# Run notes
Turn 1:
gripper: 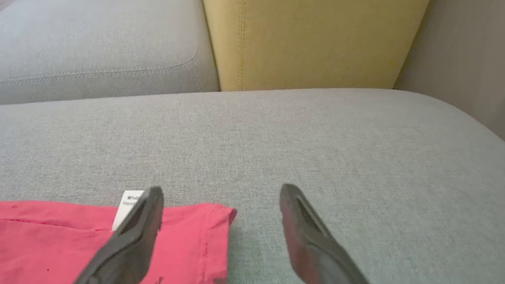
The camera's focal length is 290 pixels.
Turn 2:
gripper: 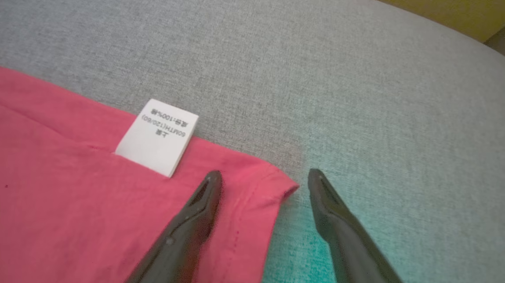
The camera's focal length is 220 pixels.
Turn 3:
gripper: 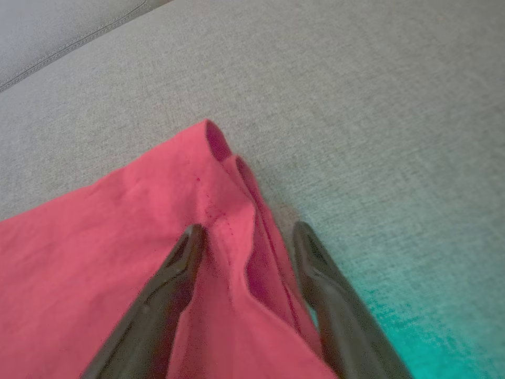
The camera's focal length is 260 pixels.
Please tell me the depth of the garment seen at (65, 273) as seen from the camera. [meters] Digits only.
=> 0.097
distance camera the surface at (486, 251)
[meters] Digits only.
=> 0.082
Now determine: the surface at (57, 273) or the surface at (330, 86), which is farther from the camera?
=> surface at (330, 86)
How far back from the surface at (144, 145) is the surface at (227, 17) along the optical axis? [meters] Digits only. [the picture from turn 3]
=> 0.059
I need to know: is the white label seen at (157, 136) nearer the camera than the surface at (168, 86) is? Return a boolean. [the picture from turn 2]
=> True
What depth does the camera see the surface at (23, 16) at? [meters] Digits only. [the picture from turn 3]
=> 0.476
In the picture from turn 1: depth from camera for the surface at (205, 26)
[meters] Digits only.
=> 0.710
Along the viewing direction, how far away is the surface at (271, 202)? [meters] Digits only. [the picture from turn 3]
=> 0.105
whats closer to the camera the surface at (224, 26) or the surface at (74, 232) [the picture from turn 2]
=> surface at (74, 232)
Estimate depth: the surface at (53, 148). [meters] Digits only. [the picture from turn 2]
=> 0.097
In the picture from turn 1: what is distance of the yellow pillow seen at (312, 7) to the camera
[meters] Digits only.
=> 0.430
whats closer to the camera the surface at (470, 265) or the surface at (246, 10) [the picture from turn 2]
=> surface at (470, 265)
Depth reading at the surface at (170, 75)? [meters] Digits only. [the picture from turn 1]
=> 0.512
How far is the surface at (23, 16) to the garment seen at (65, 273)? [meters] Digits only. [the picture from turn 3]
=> 0.632
